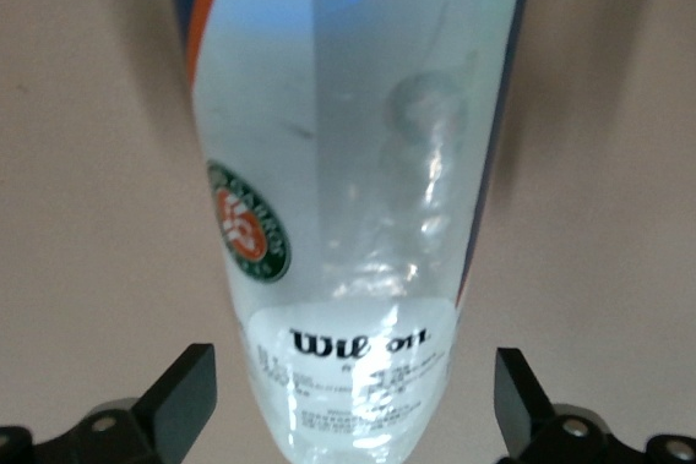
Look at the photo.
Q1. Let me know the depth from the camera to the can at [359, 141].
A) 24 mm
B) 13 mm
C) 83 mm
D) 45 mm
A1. C

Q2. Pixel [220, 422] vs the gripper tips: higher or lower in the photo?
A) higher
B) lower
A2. B

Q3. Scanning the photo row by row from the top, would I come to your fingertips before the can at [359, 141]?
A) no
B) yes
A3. A

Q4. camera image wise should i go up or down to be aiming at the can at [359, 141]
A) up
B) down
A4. A

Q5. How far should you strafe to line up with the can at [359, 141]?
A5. 6 mm to the right.

